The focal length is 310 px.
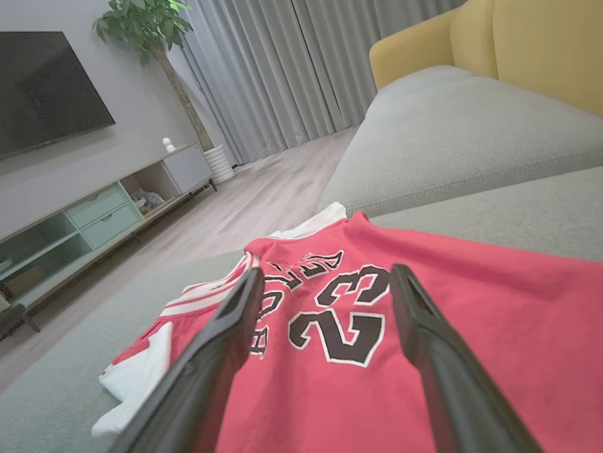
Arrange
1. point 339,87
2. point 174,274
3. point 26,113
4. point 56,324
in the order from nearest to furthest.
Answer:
point 174,274 → point 56,324 → point 26,113 → point 339,87

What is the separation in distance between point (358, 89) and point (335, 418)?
368.4 centimetres

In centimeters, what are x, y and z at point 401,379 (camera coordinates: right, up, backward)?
(5.8, -8.9, -16.9)

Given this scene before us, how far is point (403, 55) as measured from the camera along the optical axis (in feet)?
8.01

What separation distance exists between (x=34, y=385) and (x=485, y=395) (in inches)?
20.08

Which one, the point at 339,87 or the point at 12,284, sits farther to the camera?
the point at 339,87

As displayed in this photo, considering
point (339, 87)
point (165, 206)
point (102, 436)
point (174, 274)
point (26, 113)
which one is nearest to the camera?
point (102, 436)

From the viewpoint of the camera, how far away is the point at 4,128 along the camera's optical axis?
6.440 ft

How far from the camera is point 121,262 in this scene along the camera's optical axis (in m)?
2.24

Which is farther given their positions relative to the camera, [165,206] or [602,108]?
[165,206]

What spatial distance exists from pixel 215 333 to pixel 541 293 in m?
0.18

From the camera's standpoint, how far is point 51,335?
1574mm

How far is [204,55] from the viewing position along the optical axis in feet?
12.09

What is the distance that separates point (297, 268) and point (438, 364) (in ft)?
0.83

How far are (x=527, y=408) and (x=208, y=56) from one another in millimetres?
4218

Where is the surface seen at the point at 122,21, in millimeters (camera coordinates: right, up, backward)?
(-1537, 1762, -2859)

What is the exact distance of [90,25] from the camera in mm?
2733

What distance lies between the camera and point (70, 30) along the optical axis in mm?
2564

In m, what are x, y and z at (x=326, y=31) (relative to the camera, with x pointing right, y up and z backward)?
(0.259, 1.975, -3.279)

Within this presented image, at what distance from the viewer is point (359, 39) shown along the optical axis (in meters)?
3.23

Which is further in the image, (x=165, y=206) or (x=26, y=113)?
(x=165, y=206)

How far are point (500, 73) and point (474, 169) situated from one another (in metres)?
1.01

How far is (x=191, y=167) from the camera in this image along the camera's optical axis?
2934 mm
